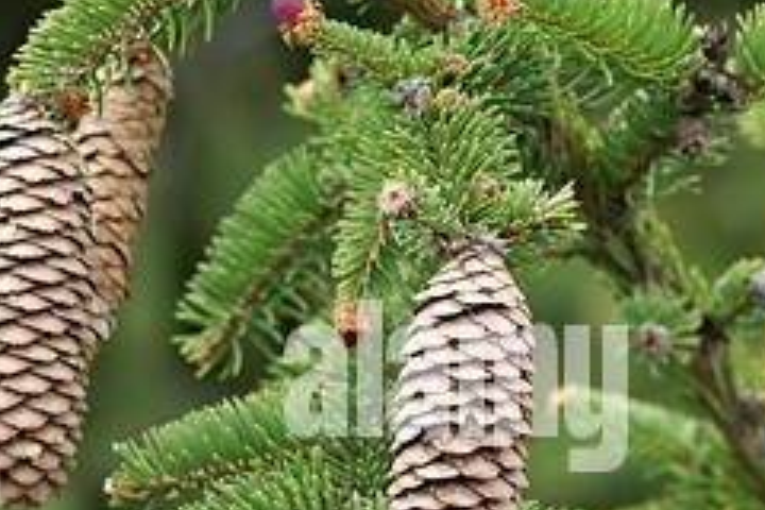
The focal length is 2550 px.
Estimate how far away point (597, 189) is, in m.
0.750
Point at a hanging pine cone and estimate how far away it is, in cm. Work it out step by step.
Position in the image: (20, 301)
Edges: (17, 94), (20, 508)
Span in pixels = √((20 − 17)² + (508 − 94)²) = 414 px
True span ≈ 10.9 cm
Distance from the camera = focal length × true span ÷ span in pixels = 2550 × 10.9 ÷ 414 = 67.1 cm
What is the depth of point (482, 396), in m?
0.632
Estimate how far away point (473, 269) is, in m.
0.646
